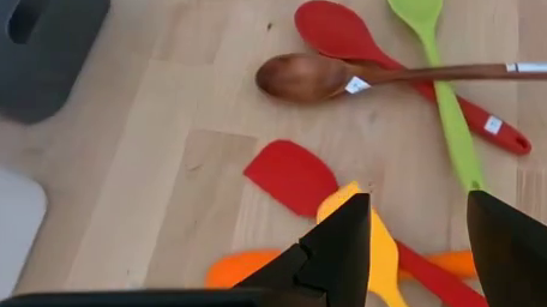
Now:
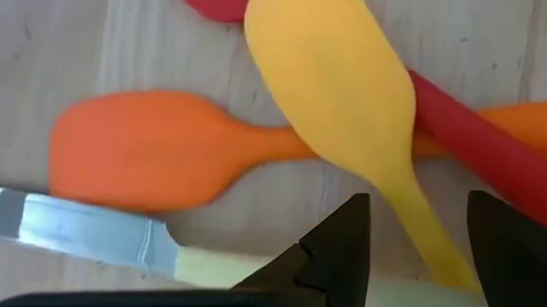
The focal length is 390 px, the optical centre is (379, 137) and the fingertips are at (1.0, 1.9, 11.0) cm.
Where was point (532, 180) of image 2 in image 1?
[453, 289]
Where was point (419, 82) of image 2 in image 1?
[399, 244]
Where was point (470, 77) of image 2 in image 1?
[422, 240]
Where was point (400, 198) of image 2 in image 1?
[394, 302]
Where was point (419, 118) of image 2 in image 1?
[400, 262]
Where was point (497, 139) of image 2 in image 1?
[436, 270]
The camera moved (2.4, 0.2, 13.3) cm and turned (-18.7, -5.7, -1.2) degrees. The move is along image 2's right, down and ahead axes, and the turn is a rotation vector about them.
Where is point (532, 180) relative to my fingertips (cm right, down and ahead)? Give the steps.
In image 1: (453, 289)
Lens distortion: small
Corrected for the turn = (453, 289) rotated by (18.7, 5.7, 1.2) degrees = (486, 158)
Disparity in x = 486 - 532 = -46 px
Pixels from centre = 486 - 379 = 107 px
Depth = (focal length * move right - pixels from centre * move ahead) / disparity = (390 * 2.4 - 107 * 13.3) / (-46) = (936 - 1423.1) / (-46) = -487.1 / (-46) = 10.6 cm
Right of the camera = (x - centre x) * depth / focal length = (532 - 379) * 10.6 / 390 = 4.2 cm
Down from the camera = (y - centre y) * depth / focal length = (180 - 137) * 10.6 / 390 = 1.2 cm
From the fingertips = (right, down, depth) - fingertips = (4.2, 1.2, 10.6) - (1.0, 1.9, 11.0) = (3.2, -0.7, -0.4) cm
Between the fingers? maybe
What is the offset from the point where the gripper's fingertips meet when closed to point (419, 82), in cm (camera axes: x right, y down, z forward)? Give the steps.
In image 1: (399, 244)
Lens distortion: small
Corrected for the turn = (399, 244) rotated by (18.7, 5.7, 1.2) degrees = (436, 115)
Disparity in y = 115 - 82 = 33 px
Pixels from centre = 115 - 137 = -22 px
Depth = (focal length * move down - pixels from centre * move ahead) / disparity = (390 * 0.2 - (-22) * 13.3) / 33 = (78 - (-292.6)) / 33 = 370.6 / 33 = 11.2 cm
Right of the camera = (x - centre x) * depth / focal length = (419 - 379) * 11.2 / 390 = 1.1 cm
Down from the camera = (y - centre y) * depth / focal length = (82 - 137) * 11.2 / 390 = -1.6 cm
From the fingertips = (right, down, depth) - fingertips = (1.1, -1.6, 11.2) - (1.0, 1.9, 11.0) = (0.1, -3.5, 0.2) cm
Between the fingers? no
